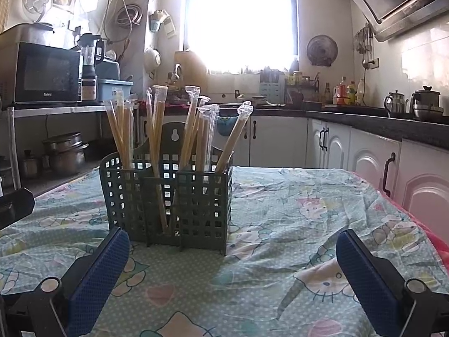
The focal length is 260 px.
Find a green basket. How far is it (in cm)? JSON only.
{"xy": [196, 200], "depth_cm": 31.2}
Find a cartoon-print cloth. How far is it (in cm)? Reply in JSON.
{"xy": [261, 335], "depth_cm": 18.0}
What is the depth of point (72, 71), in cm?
101.3
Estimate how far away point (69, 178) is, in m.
1.09
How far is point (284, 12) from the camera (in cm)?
218.9
